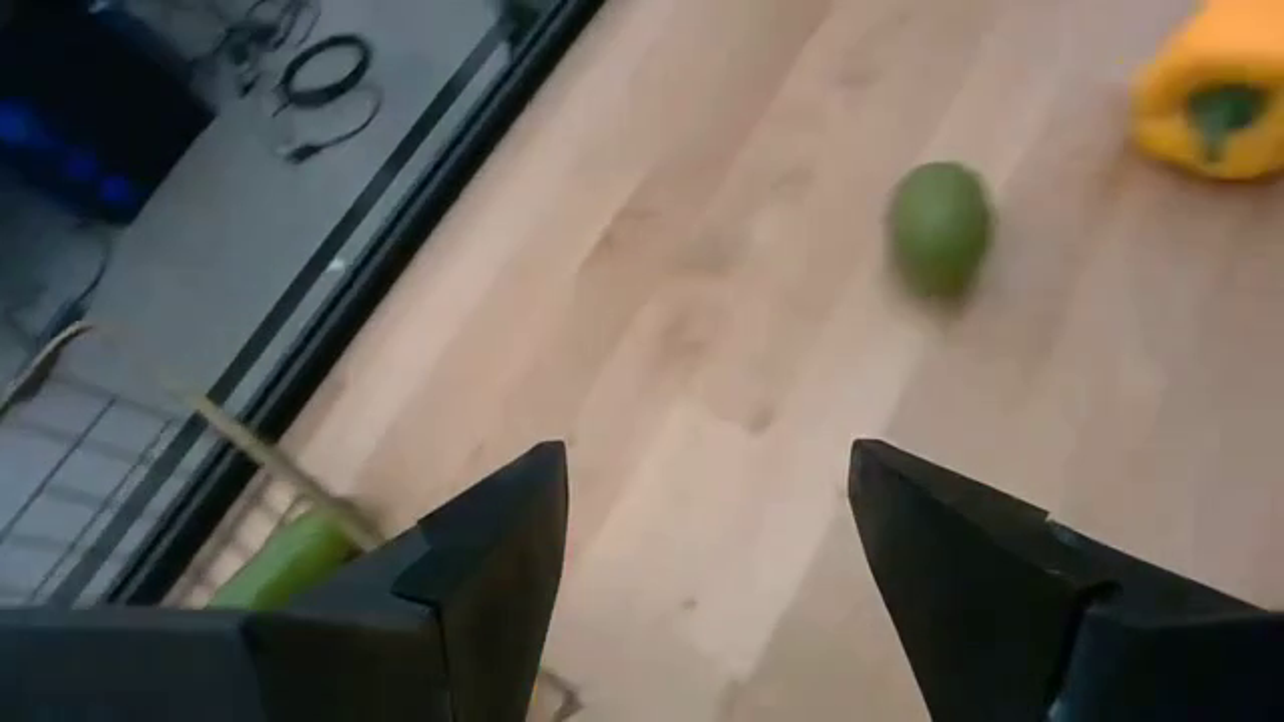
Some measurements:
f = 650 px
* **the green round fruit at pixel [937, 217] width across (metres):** 0.043
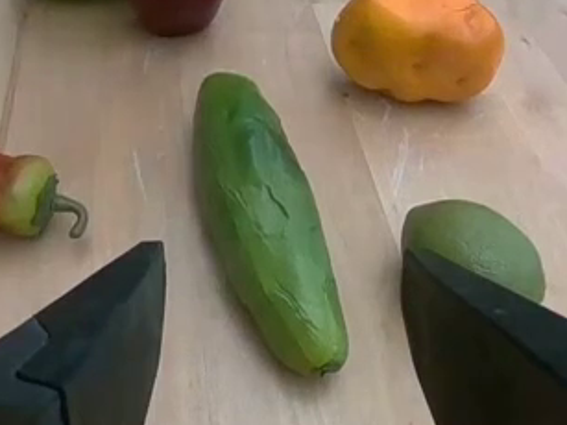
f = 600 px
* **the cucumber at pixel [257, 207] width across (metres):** 0.047
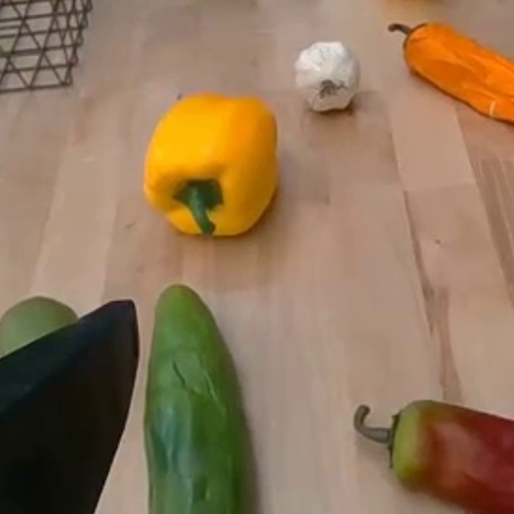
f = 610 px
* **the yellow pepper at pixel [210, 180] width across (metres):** 0.076
